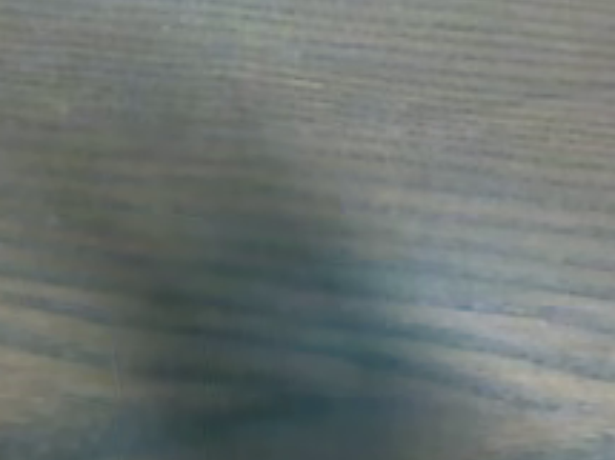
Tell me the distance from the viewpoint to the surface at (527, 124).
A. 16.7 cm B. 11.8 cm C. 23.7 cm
C. 23.7 cm
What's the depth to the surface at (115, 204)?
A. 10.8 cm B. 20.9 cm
B. 20.9 cm
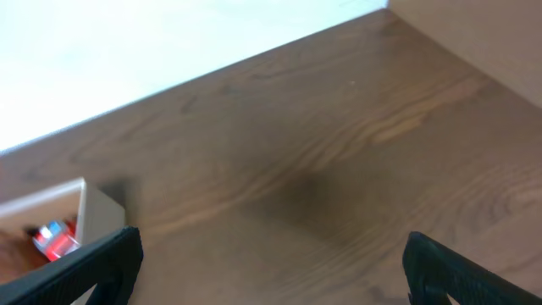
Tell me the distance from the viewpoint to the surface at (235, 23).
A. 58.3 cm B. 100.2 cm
A. 58.3 cm
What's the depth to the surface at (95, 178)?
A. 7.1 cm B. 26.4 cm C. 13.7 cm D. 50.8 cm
D. 50.8 cm
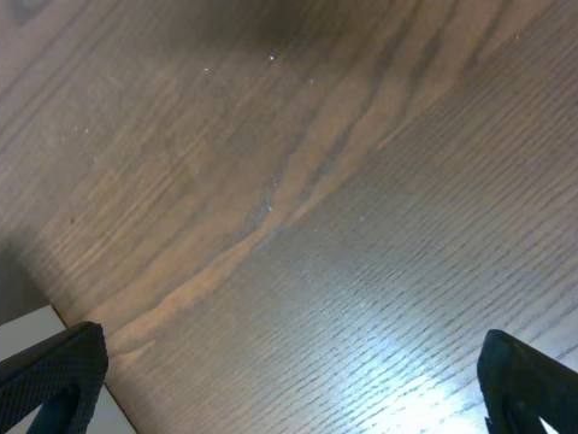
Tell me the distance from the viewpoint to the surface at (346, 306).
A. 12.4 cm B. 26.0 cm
B. 26.0 cm
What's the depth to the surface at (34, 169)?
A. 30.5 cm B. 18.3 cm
A. 30.5 cm
